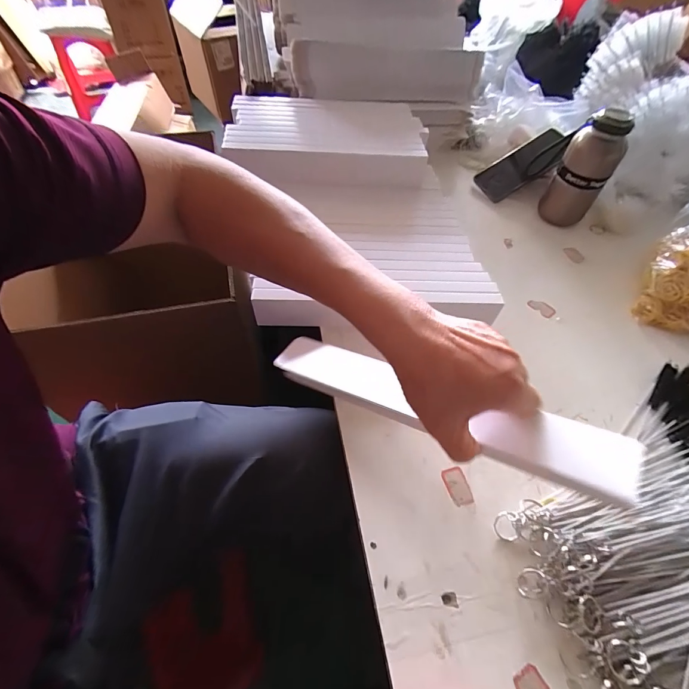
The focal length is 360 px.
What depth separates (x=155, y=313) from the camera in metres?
0.58

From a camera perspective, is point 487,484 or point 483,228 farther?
point 483,228

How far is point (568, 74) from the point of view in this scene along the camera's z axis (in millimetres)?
788

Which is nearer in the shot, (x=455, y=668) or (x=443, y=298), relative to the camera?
(x=455, y=668)

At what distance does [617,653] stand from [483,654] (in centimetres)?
10.1

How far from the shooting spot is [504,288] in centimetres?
51.4

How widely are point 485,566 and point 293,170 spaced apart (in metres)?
0.56

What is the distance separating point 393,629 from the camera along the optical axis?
0.29m

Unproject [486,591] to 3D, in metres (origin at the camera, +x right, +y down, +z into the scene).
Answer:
(0.123, 0.214, 0.309)

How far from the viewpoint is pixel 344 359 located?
15.40 inches

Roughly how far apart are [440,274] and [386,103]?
1.279ft

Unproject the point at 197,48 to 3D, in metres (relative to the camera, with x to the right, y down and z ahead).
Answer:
(-0.667, -1.341, 1.619)

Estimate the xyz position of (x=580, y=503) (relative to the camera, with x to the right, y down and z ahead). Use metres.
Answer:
(0.225, 0.152, 0.341)

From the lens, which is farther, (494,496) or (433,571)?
(494,496)

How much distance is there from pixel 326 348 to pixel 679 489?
14.64 inches

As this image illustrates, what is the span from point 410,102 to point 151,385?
2.275ft

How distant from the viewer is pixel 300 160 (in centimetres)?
53.4

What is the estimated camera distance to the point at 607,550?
310mm

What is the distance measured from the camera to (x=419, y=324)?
0.854 feet

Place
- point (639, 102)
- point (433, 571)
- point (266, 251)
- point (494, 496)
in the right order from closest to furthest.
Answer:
point (266, 251)
point (433, 571)
point (494, 496)
point (639, 102)

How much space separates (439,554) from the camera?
32.4cm

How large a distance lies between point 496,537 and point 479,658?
0.09 meters

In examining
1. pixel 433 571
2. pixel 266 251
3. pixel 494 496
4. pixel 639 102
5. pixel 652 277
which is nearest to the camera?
pixel 266 251
